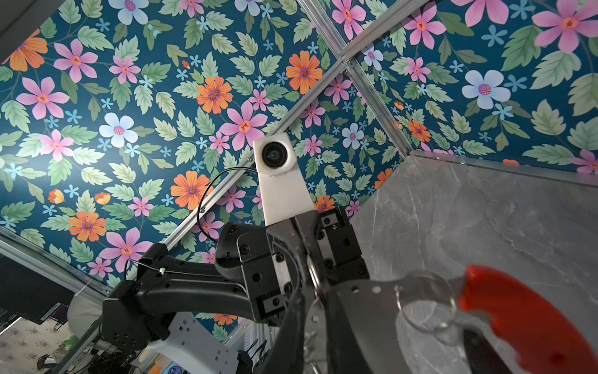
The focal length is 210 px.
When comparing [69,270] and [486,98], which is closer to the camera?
[486,98]

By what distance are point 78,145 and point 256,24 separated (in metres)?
0.59

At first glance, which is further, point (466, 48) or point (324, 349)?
point (466, 48)

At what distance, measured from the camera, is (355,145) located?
784 millimetres

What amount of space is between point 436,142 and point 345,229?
0.61m

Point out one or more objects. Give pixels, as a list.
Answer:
- perforated metal strip (365, 298)

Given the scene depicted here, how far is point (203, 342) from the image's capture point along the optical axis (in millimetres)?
401

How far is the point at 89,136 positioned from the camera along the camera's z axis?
57.4 centimetres

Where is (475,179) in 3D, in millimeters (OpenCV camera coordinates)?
(394, -3, 511)

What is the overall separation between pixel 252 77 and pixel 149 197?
47.1cm

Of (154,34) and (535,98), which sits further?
(154,34)

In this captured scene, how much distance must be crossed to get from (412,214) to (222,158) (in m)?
0.59

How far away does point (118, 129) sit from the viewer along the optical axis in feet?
1.93

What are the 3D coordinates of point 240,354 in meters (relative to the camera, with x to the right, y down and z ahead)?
(-0.165, 0.370, 0.476)

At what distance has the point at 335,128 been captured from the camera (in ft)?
2.46

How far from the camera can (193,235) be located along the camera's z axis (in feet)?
2.29

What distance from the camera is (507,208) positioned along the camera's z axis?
417 mm

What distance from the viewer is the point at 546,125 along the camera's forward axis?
0.38 metres
